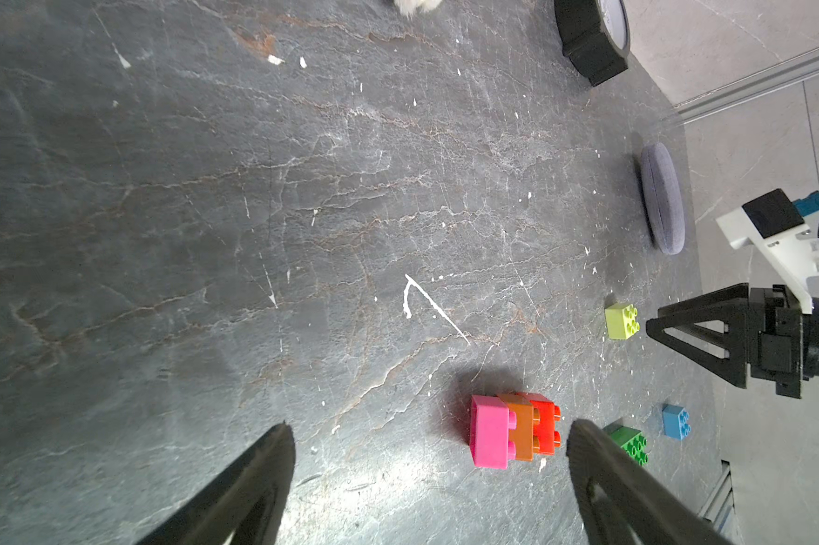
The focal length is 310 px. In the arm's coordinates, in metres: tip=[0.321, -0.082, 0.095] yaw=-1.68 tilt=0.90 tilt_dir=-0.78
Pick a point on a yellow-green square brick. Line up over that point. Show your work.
Yellow-green square brick: at (620, 312)
Going straight down, the gripper lands at: (333, 399)
Error right in the picture ≈ 0.317 m
Error up in the picture ≈ 0.052 m
Picture right, in the arm's axes = (cos(yaw), sin(yaw)) = (cos(-1.68), sin(-1.68)) = (-0.109, -0.994)
Picture up, in the arm's axes = (-sin(yaw), cos(yaw)) = (0.994, -0.109)
Move = error right * picture right + error up * picture up = 0.317 * (-0.109, -0.994) + 0.052 * (0.994, -0.109) = (0.017, -0.321) m
Goal = tip + move = (0.321, -0.082) + (0.017, -0.321) = (0.338, -0.403) m
Length of the move = sqrt(0.017^2 + (-0.321)^2) = 0.321 m
Lined up before moving (within 0.02 m)? 0.321 >= 0.02, so no
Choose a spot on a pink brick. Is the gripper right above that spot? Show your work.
Pink brick: at (493, 419)
Going straight down, the gripper lands at: (333, 399)
Error right in the picture ≈ 0.088 m
Error up in the picture ≈ -0.016 m
Picture right, in the arm's axes = (cos(yaw), sin(yaw)) = (cos(-1.68), sin(-1.68)) = (-0.109, -0.994)
Picture up, in the arm's axes = (-sin(yaw), cos(yaw)) = (0.994, -0.109)
Move = error right * picture right + error up * picture up = 0.088 * (-0.109, -0.994) + (-0.016) * (0.994, -0.109) = (-0.025, -0.086) m
Goal = tip + move = (0.321, -0.082) + (-0.025, -0.086) = (0.296, -0.168) m
Length of the move = sqrt((-0.025)^2 + (-0.086)^2) = 0.090 m
Lined up (within 0.02 m)? 0.090 >= 0.02, so no
